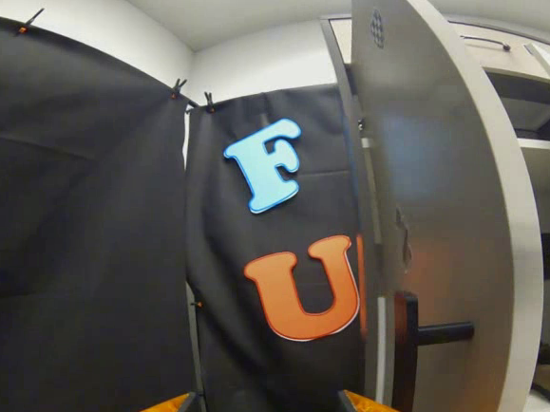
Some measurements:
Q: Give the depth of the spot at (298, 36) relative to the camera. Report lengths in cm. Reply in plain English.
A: From the viewpoint of this photo, the spot at (298, 36) is 162.3 centimetres away.
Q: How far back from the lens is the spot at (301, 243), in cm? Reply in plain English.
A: Relative to the camera, the spot at (301, 243) sits at a depth of 91.5 centimetres.
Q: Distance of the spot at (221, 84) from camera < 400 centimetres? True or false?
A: True
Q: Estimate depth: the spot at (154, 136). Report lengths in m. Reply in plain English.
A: From the viewpoint of this photo, the spot at (154, 136) is 0.895 metres away.
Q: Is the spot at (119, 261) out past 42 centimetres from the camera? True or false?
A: True
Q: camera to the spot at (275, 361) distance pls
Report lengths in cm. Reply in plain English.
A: Relative to the camera, the spot at (275, 361) sits at a depth of 81.4 centimetres.
